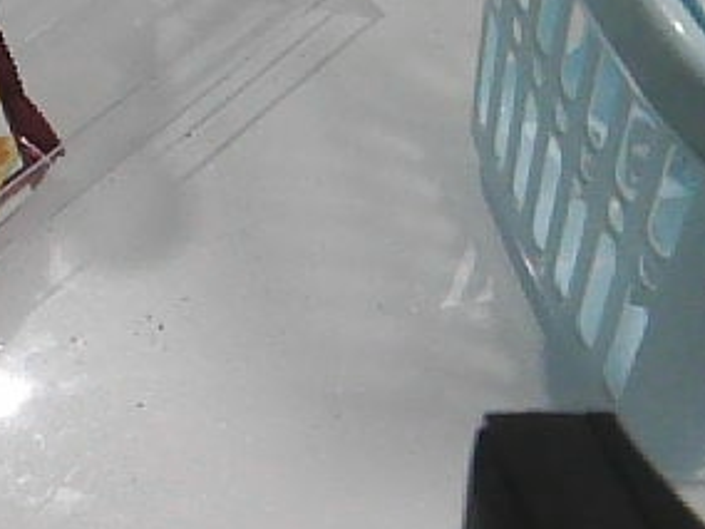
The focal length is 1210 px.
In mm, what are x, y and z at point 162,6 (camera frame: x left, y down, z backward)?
(81, -111, -515)

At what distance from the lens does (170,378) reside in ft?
1.33

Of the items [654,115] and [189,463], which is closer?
[654,115]

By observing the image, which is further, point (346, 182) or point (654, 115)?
point (346, 182)

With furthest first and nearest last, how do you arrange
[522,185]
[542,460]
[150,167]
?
[150,167] → [522,185] → [542,460]

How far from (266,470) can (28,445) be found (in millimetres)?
77

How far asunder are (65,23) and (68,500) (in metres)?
0.22

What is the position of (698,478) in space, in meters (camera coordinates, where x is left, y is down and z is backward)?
(-0.104, 0.065, -0.393)

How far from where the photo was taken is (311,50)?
1.659ft

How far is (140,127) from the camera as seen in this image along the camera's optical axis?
0.47 meters

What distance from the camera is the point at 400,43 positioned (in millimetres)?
512

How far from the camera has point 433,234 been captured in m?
0.45

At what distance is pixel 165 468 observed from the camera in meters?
0.39

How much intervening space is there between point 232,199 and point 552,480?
359mm

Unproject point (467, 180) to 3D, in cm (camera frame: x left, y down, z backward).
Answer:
(-4.3, -3.2, -46.9)

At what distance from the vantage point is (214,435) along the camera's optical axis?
394 mm

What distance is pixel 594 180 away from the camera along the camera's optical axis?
13.92 inches

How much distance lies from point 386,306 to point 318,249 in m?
0.03

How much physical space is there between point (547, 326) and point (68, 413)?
0.16 m

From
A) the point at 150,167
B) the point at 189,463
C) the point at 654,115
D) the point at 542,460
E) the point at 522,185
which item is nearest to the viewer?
the point at 542,460

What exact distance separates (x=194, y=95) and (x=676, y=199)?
228mm

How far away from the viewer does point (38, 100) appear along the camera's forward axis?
474 millimetres

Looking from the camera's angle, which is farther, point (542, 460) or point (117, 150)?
point (117, 150)
